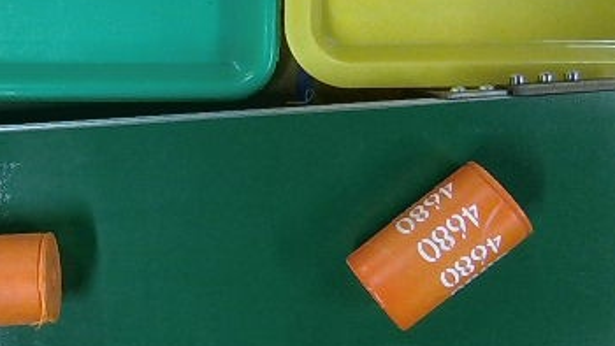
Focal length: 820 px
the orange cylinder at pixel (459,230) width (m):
0.046
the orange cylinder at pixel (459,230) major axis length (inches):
3.3
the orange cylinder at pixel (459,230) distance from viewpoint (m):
0.401
